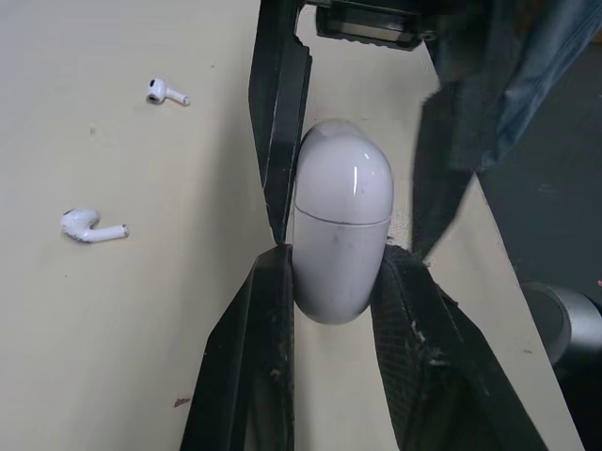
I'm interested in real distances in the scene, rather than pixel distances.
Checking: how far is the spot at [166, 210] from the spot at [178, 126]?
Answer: Around 7.6 cm
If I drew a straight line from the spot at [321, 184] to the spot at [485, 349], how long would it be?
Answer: Around 4.1 cm
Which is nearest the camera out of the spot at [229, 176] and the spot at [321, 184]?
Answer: The spot at [321, 184]
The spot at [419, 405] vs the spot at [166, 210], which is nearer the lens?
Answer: The spot at [419, 405]
